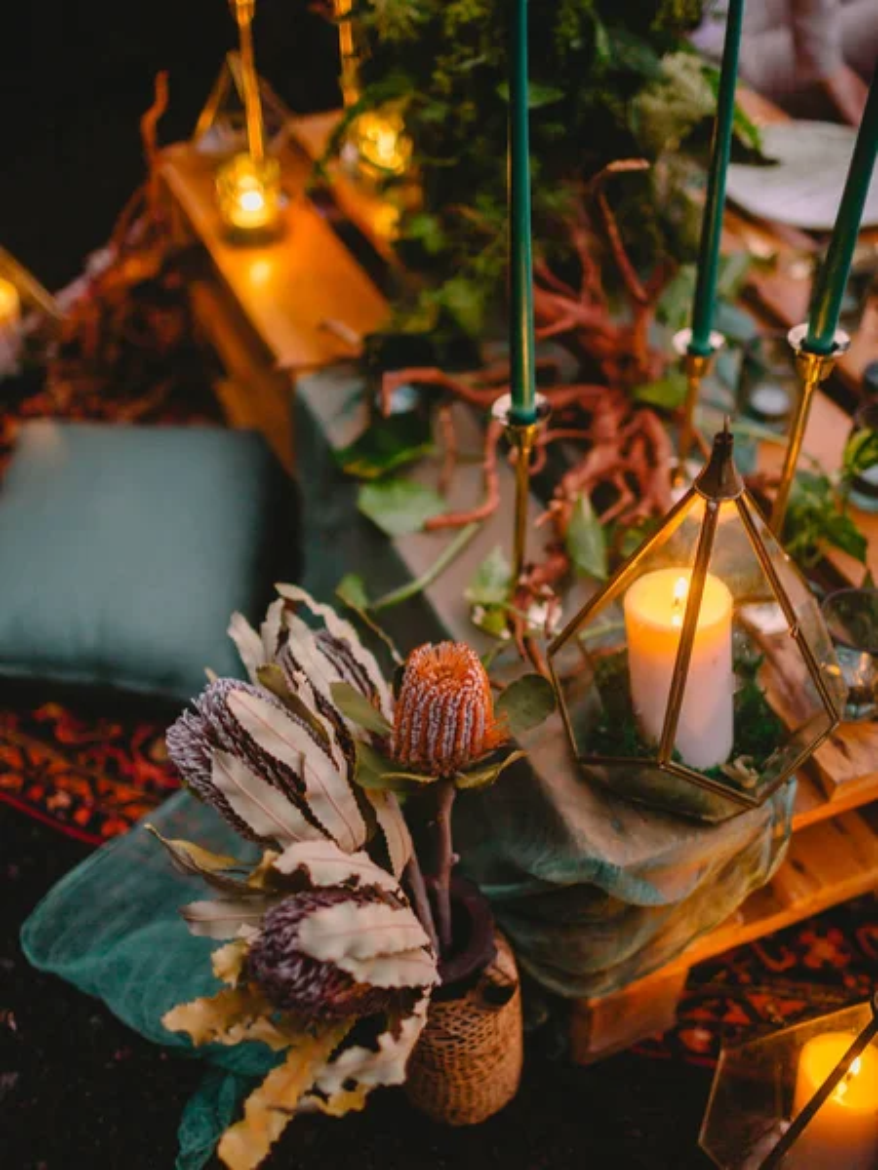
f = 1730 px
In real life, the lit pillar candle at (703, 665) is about 12cm long.
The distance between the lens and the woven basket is 112cm.
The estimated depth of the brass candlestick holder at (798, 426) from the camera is 107cm.
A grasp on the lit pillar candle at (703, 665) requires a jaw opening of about 6cm.
